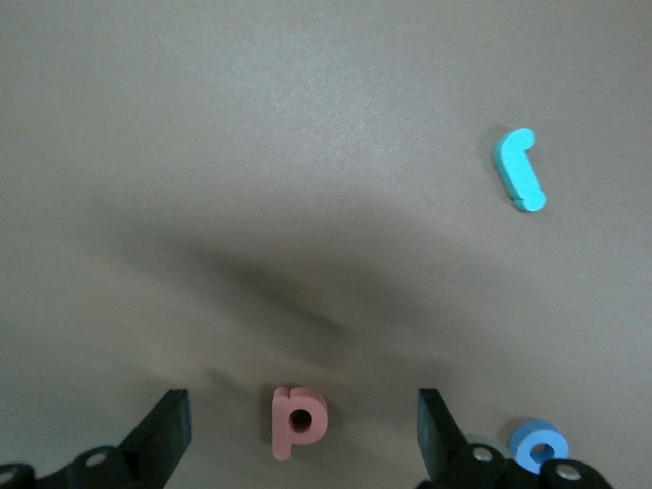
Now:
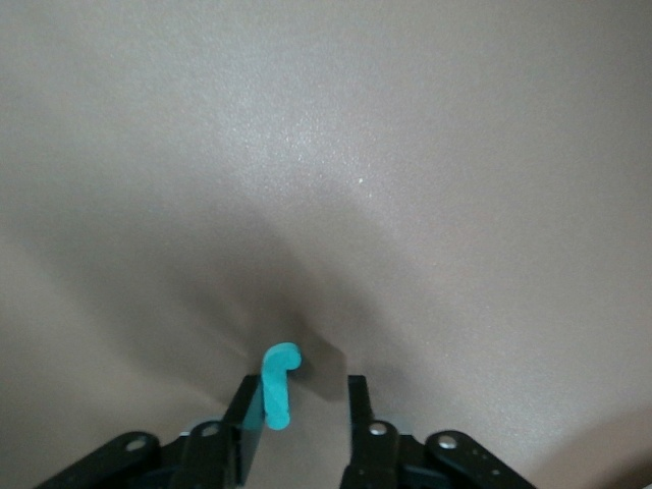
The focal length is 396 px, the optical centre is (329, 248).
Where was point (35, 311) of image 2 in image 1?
[299, 166]
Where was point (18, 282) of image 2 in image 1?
[279, 144]
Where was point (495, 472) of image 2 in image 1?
on the gripper
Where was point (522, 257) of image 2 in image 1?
out of view
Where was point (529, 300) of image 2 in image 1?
out of view
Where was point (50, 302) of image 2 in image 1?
[309, 154]
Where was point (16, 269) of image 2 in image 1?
[274, 133]
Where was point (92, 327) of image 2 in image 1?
[349, 166]
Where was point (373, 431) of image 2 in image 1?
on the gripper
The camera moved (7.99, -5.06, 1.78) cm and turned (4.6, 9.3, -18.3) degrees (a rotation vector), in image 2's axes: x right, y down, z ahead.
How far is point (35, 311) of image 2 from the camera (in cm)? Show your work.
Match in image 1: (299, 166)
Lens distortion: small
With the camera's turn undone = (299, 166) rotated by (-4.6, -9.3, 18.3) degrees = (258, 181)
Shift in x = 258 - 35 = 223 px
Pixels from centre = 258 - 329 = -71 px
Depth = (focal length * move right - pixels from centre * move ahead) / shift = (396 * 7.99 - (-71) * 1.78) / 223 = (3164.04 - (-126.38)) / 223 = 3290.42 / 223 = 14.8 cm
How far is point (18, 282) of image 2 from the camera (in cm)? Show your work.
Match in image 1: (279, 144)
Lens distortion: small
With the camera's turn undone = (279, 144) rotated by (-4.6, -9.3, 18.3) degrees = (246, 154)
Shift in x = 246 - 18 = 228 px
Pixels from centre = 246 - 329 = -83 px
Depth = (focal length * move right - pixels from centre * move ahead) / shift = (396 * 7.99 - (-83) * 1.78) / 228 = (3164.04 - (-147.74)) / 228 = 3311.78 / 228 = 14.5 cm
